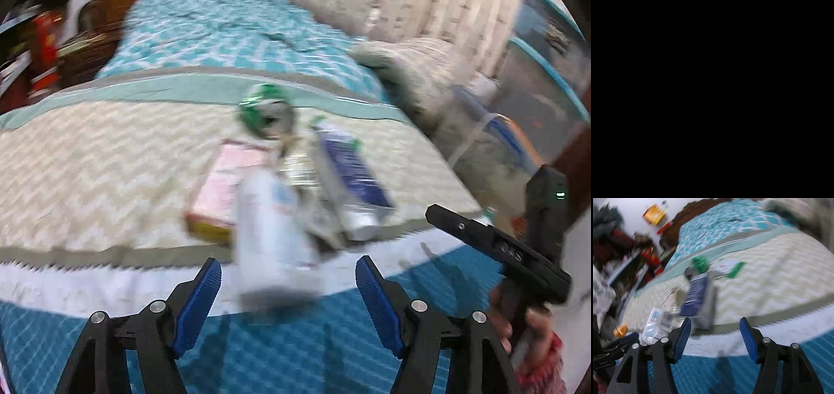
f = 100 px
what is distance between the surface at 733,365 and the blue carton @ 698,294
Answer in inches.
5.2
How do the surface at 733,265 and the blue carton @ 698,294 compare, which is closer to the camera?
blue carton @ 698,294
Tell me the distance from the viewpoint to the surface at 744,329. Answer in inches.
4.1
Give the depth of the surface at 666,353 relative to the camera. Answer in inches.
2.6
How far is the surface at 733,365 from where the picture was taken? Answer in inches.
4.7
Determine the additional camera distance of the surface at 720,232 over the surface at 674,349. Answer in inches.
24.0
